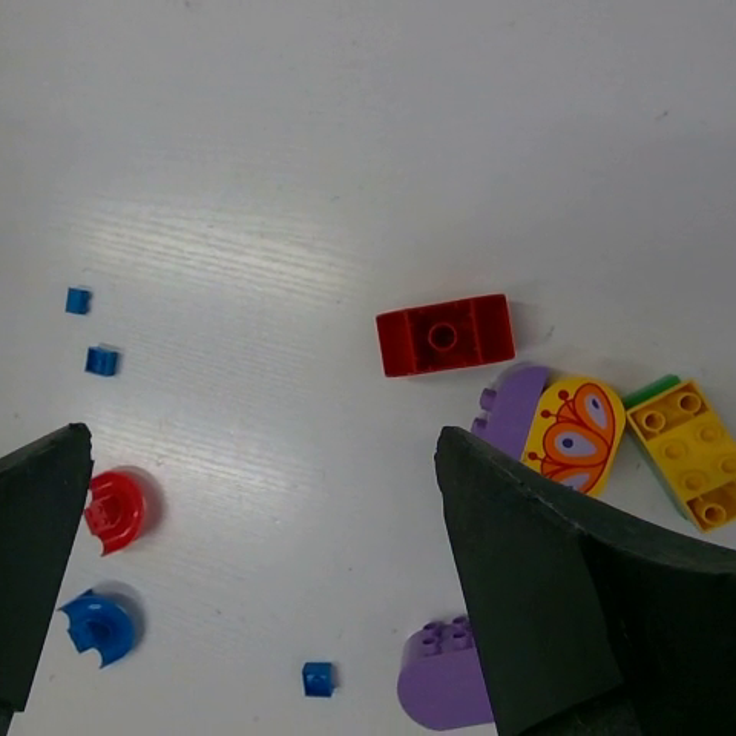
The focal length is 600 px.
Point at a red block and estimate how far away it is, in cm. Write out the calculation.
Location: (465, 333)
Edge pixels: (380, 347), (510, 325)
Apparent size = √((510 − 380)² + (347 − 325)²) = 132 px
Real size ≈ 6.3 cm
Distance = focal length × real size ÷ apparent size = 600 × 6.3 ÷ 132 = 28.6 cm
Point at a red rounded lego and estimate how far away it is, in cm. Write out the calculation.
Location: (114, 512)
Edge pixels: (98, 475), (131, 541)
Apparent size = √((131 − 98)² + (541 − 475)²) = 74 px
Real size ≈ 4.5 cm
Distance = focal length × real size ÷ apparent size = 600 × 4.5 ÷ 74 = 36.5 cm
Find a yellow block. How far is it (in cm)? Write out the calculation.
Location: (578, 425)
Edge pixels: (535, 418), (618, 446)
Apparent size = √((618 − 535)² + (446 − 418)²) = 88 px
Real size ≈ 3.8 cm
Distance = focal length × real size ÷ apparent size = 600 × 3.8 ÷ 88 = 25.9 cm
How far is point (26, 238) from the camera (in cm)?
39.2
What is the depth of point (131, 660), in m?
0.387
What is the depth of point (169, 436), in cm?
37.0
